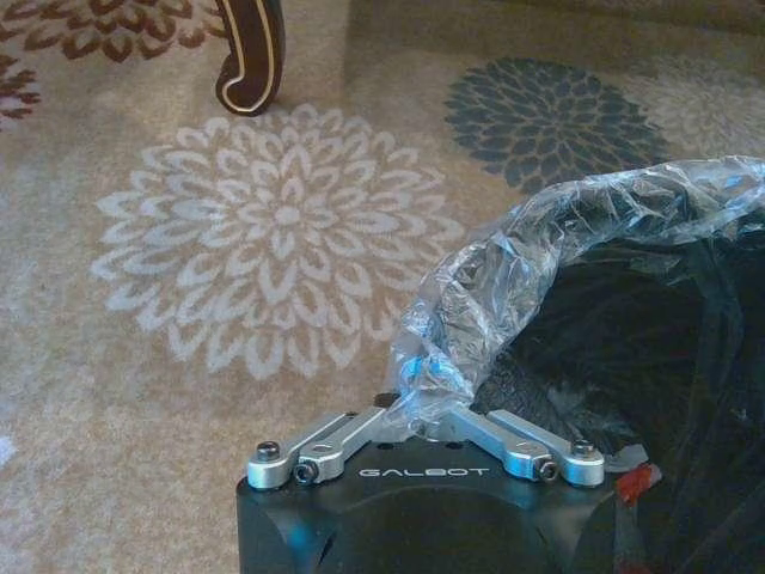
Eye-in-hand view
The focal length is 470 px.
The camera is 47.3 centimeters above the floor.
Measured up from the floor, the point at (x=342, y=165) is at 0.0 centimeters.
